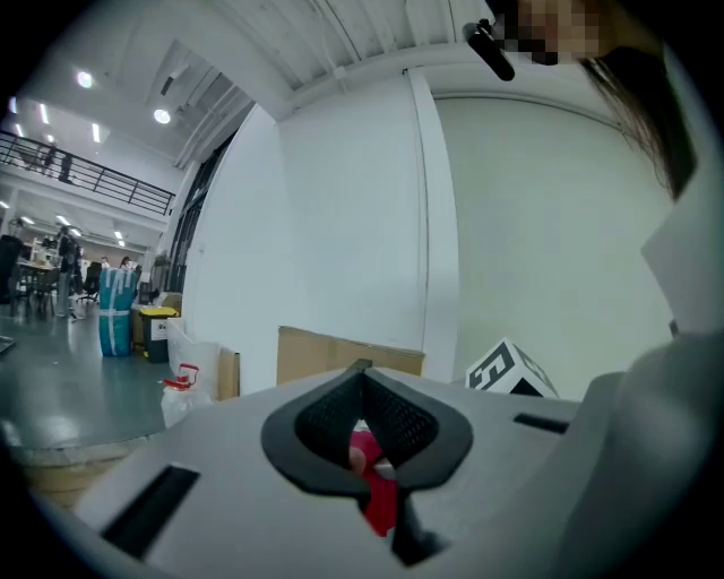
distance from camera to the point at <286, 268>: 77.9 centimetres
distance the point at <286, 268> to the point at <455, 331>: 74.5 centimetres
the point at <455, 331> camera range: 45.9 centimetres
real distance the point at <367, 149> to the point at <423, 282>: 71.0 centimetres
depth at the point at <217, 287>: 104.8 centimetres
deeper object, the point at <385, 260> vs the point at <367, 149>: the point at <367, 149>
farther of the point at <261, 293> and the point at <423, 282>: the point at <261, 293>
